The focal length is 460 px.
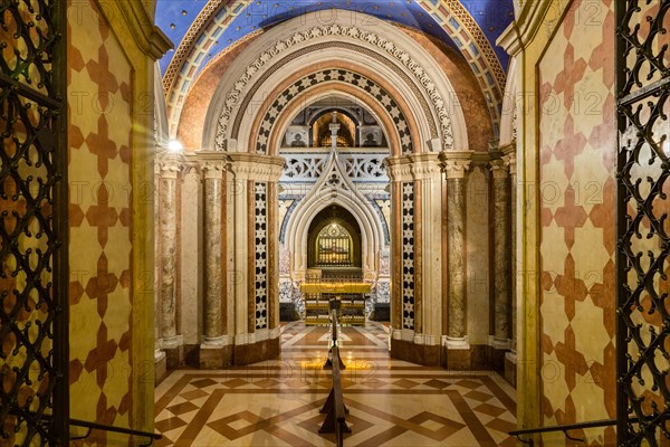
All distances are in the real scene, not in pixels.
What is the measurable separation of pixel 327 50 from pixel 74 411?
7.04 metres

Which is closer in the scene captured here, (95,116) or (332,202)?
(95,116)

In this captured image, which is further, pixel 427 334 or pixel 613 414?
pixel 427 334

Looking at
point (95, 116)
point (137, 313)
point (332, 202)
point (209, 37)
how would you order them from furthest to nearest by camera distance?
point (332, 202), point (209, 37), point (137, 313), point (95, 116)

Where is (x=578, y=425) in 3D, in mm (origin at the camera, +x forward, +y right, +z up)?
(2266, 1211, -1000)

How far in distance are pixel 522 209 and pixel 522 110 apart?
71cm

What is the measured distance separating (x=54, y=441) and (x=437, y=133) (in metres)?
7.05

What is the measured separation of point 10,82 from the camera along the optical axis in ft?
5.32

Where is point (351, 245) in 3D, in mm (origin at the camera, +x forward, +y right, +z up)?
(15648, 555, -747)

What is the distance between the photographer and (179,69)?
7.08m

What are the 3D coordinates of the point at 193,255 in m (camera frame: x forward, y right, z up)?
(7.75, -2.40, -0.54)

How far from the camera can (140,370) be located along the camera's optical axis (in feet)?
10.4

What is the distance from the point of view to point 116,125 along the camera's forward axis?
9.57 feet

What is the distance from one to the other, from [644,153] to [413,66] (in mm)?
6265

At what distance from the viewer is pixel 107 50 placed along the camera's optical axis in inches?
109

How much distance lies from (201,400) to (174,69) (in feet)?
16.0

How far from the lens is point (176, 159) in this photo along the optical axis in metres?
7.41

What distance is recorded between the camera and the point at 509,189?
7441 mm

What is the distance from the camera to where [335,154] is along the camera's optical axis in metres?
13.8

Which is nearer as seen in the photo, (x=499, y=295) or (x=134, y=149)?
(x=134, y=149)

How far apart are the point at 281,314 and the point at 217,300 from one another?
16.8 feet

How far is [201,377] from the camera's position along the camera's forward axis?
723 cm

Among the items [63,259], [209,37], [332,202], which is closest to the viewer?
[63,259]
